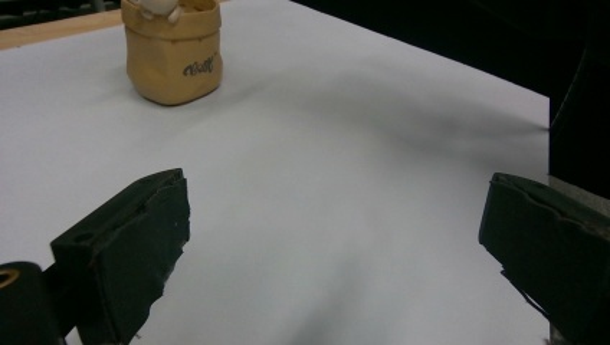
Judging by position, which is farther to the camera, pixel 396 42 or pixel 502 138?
pixel 396 42

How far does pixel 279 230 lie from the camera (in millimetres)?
204

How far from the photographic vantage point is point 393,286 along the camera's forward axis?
0.618ft

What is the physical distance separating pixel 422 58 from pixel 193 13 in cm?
35.0

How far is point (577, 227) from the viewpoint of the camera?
63 mm

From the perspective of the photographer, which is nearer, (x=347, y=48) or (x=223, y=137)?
(x=223, y=137)

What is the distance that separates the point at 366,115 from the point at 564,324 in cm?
27.4

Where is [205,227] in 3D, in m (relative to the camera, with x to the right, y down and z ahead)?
(-0.063, 0.035, 0.196)

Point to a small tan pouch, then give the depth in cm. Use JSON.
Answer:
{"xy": [173, 55], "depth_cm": 25.2}

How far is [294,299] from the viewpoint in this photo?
0.173 m

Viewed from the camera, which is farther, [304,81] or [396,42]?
[396,42]

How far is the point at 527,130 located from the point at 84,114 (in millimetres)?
454

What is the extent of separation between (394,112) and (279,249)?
0.214m

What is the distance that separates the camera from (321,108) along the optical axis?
0.320 m

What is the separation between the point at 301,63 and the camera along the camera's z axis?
0.387 m

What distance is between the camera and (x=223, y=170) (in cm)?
23.5

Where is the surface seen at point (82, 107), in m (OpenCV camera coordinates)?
(-0.188, -0.056, 0.262)

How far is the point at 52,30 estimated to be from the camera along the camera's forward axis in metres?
0.389
